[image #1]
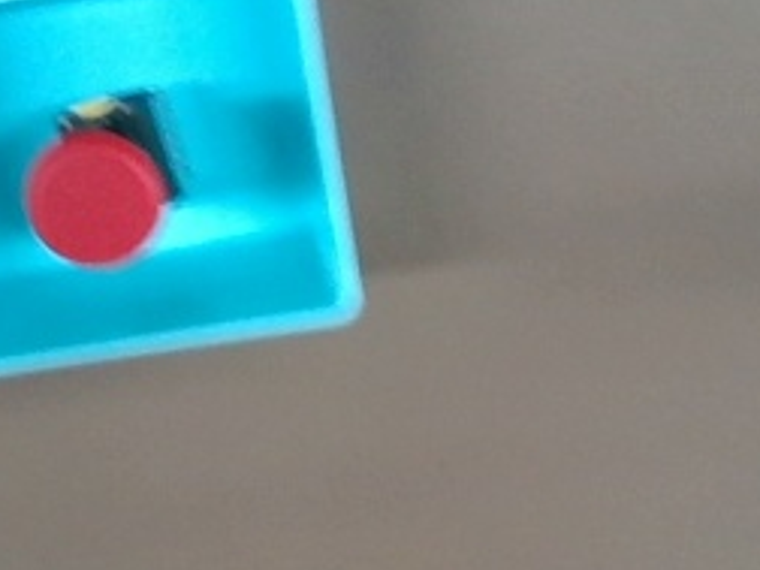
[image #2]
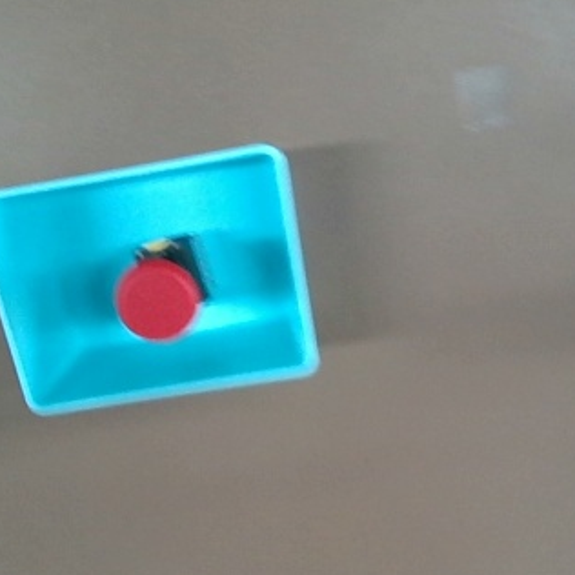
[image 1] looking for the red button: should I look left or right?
left
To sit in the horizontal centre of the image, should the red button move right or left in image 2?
right
